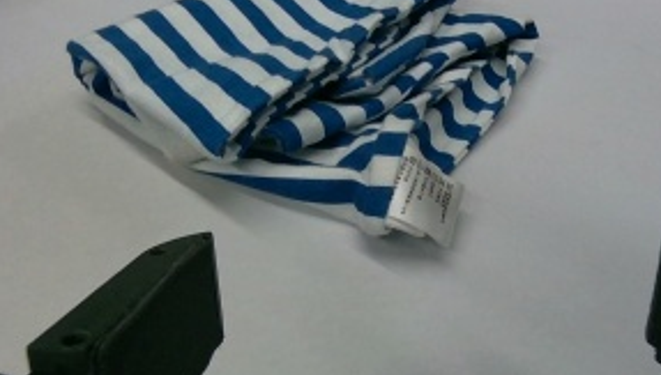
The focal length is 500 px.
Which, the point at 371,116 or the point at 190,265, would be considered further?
the point at 371,116

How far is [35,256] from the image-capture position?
0.608 feet

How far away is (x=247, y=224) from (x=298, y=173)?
25 millimetres

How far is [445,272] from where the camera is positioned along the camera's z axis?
0.151m

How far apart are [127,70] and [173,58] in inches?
0.72

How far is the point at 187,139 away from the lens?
180 mm

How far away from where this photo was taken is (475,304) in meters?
0.141

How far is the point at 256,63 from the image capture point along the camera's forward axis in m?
0.202

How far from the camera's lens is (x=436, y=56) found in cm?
21.7

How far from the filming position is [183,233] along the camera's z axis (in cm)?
18.2

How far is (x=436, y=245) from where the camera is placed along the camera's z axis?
0.520ft

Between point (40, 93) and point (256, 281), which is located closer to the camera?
point (256, 281)

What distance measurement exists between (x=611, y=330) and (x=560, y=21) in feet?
0.566

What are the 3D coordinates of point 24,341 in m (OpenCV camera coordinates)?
(-0.092, 0.047, 0.160)

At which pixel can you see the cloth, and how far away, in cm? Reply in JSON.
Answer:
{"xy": [298, 63], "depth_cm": 19.8}

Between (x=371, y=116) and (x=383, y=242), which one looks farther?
(x=371, y=116)

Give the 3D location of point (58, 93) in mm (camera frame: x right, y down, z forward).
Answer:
(-130, -45, 262)

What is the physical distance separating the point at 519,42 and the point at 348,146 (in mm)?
105
